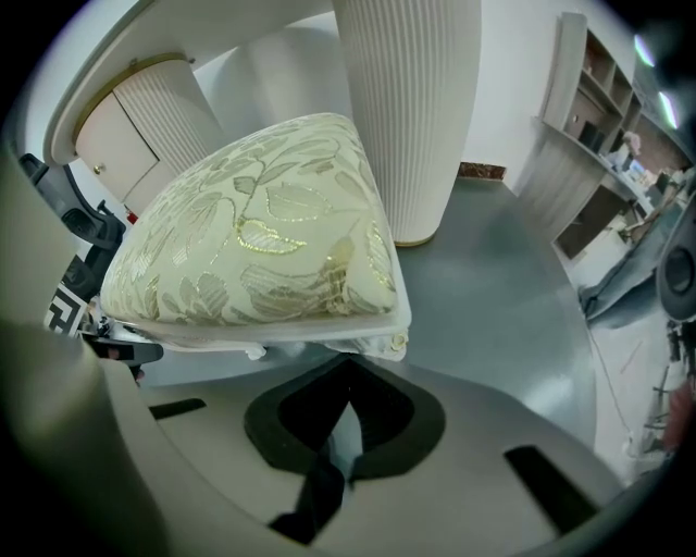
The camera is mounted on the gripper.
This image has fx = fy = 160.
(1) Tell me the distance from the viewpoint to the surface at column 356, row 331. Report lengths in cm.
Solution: 6.9 cm
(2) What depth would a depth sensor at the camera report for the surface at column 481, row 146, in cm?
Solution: 53.7 cm
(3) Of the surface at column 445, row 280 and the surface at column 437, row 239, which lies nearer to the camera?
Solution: the surface at column 445, row 280
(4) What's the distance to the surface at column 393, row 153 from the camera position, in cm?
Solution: 29.1 cm
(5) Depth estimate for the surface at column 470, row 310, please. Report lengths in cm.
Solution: 39.2 cm
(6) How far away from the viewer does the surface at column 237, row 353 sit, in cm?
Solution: 42.4 cm
